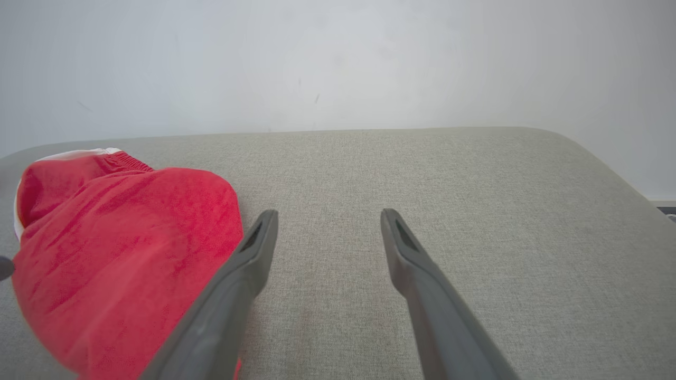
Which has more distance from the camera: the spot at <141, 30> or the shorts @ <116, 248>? The spot at <141, 30>
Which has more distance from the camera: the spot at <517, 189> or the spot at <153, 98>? The spot at <153, 98>
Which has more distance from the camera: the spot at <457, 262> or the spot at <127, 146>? The spot at <127, 146>
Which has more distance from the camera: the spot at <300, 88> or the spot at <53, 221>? The spot at <300, 88>
